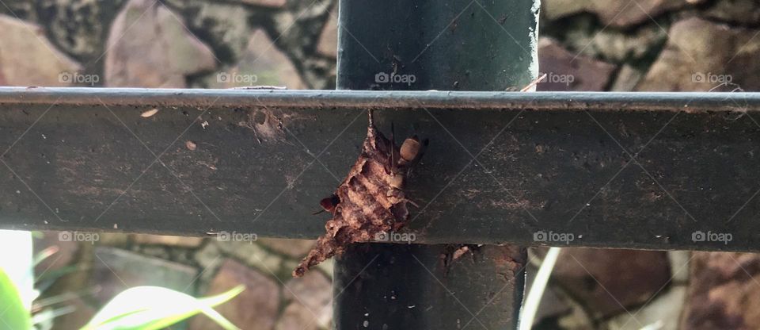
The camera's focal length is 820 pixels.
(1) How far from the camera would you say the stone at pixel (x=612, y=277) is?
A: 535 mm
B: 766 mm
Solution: B: 766 mm
